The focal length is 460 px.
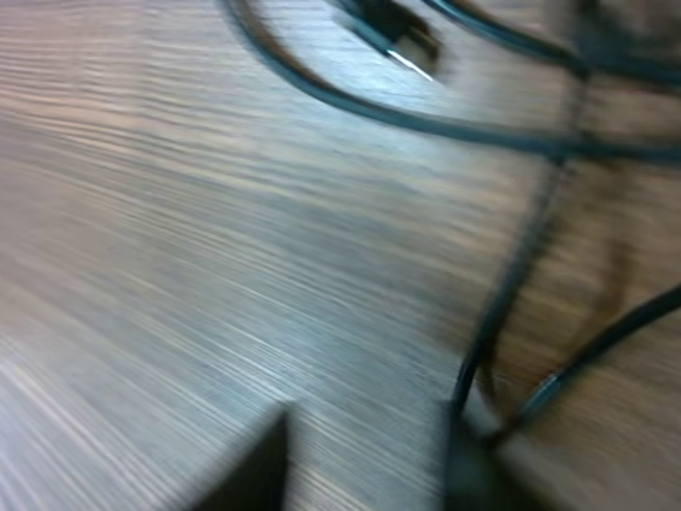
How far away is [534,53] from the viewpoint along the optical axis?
0.088m

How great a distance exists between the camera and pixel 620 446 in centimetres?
8.8

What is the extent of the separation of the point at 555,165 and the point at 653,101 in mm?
19

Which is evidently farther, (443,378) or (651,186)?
(443,378)

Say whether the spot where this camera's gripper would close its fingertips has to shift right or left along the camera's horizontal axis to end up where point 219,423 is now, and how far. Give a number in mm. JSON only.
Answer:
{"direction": "left", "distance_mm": 49}

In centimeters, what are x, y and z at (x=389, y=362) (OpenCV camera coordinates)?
(1.3, 2.8, 11.8)

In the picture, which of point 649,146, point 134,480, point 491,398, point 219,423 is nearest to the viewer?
point 649,146

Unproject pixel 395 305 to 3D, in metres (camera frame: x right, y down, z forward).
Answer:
(0.014, 0.013, 0.115)

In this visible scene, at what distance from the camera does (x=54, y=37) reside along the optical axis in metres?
0.195

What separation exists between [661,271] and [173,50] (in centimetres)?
15.1

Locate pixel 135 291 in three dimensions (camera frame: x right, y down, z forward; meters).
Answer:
(-0.079, 0.014, 0.184)

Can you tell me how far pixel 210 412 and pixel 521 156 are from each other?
13.4 centimetres

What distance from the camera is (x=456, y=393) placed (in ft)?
0.354

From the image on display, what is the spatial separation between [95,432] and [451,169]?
207 mm

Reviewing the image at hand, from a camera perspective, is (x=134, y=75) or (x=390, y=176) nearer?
(x=390, y=176)

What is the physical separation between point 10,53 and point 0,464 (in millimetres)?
245

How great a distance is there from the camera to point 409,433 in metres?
0.117

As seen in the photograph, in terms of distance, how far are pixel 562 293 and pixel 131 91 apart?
6.19 inches

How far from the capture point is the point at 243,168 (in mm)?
140

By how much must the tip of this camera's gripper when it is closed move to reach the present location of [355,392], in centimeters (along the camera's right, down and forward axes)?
(-0.3, 0.3, 3.1)

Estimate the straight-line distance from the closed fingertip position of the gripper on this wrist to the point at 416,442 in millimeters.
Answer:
28

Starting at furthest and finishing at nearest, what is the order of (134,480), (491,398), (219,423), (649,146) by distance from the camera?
(134,480)
(219,423)
(491,398)
(649,146)

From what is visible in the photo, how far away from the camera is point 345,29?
0.113m

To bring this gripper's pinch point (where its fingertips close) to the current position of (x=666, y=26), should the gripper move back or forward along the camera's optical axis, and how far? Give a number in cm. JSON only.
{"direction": "back", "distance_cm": 2.0}

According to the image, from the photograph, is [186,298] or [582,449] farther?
[186,298]

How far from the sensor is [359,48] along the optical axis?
0.111 metres

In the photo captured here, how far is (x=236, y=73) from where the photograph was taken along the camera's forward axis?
0.450ft
